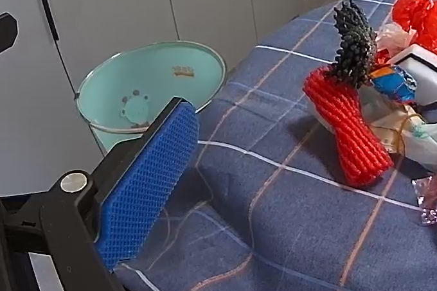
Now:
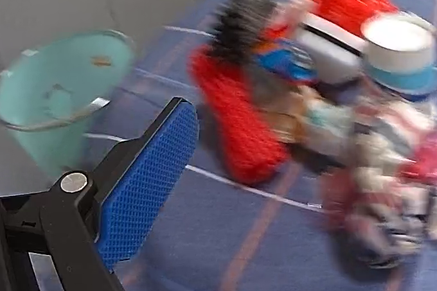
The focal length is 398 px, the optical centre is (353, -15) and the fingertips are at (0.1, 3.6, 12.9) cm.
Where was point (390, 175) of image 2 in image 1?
out of view
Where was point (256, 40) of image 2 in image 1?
[371, 65]
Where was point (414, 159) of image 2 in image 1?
out of view
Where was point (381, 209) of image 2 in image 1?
out of view
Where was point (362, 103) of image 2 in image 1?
out of view
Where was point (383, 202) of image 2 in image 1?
out of view
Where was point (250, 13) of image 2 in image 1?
[368, 41]
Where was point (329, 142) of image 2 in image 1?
[429, 152]
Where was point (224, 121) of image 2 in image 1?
[338, 134]
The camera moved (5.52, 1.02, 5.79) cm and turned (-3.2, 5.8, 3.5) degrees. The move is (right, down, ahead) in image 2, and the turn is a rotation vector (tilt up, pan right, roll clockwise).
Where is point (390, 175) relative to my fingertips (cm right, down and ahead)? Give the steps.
In image 1: out of view, so can't triangulate
Depth by eye ~ 19.1 cm
Right of the camera ~ 1.9 cm
Down from the camera ~ 9.9 cm
Offset = (right, down, depth) - fingertips = (1.9, 9.9, 19.1) - (0.1, 3.6, 12.9) = (1.8, 6.3, 6.2) cm
Is that point where the fingertips would close? no
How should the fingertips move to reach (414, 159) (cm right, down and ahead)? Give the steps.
In image 1: out of view, so can't triangulate
Depth by eye ~ 21.5 cm
Right of the camera ~ 3.6 cm
Down from the camera ~ 10.2 cm
Offset = (right, down, depth) - fingertips = (3.6, 10.2, 21.5) - (0.1, 3.6, 12.9) = (3.5, 6.6, 8.6) cm
Is that point where the fingertips would close? no
